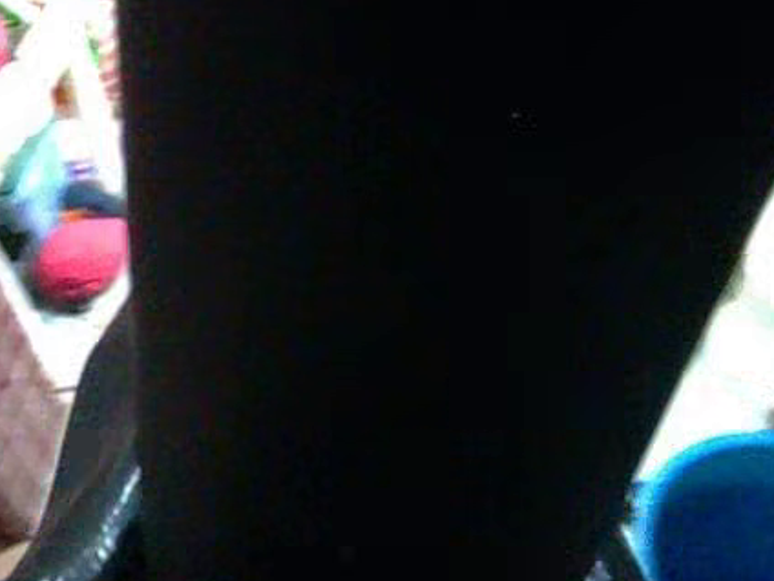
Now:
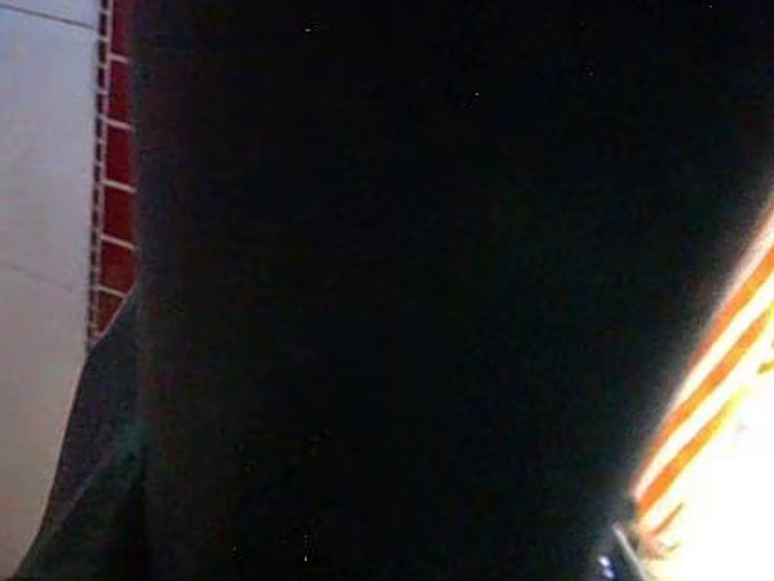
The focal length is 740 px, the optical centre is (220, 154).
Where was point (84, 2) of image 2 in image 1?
out of view
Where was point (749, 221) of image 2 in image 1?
on the gripper
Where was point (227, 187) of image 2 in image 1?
moved
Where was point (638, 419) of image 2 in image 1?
on the gripper
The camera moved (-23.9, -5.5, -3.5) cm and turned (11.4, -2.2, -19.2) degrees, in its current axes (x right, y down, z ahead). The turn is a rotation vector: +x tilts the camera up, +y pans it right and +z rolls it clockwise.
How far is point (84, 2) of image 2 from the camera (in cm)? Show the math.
Match in image 1: out of view, so can't triangulate
Estimated depth ≈ 51.3 cm
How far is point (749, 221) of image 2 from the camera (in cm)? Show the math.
Match in image 1: it moves with the camera, so can't triangulate
Estimated depth ≈ 4.8 cm
